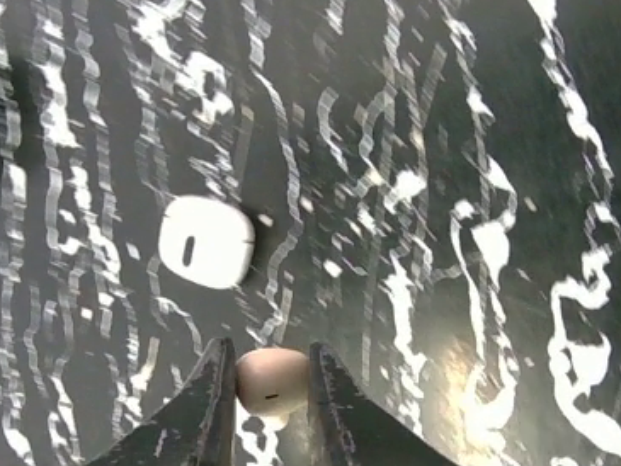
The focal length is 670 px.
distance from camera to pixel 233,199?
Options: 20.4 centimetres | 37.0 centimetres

37.0 centimetres

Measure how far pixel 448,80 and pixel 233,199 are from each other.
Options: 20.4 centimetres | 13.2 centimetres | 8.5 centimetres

13.2 centimetres

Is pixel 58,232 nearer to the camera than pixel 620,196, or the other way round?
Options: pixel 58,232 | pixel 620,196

pixel 620,196

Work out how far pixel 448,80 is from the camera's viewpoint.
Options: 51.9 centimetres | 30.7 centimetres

30.7 centimetres

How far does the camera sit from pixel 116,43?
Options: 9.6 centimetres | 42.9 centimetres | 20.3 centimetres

42.9 centimetres

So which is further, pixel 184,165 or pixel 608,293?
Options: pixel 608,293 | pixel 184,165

pixel 184,165

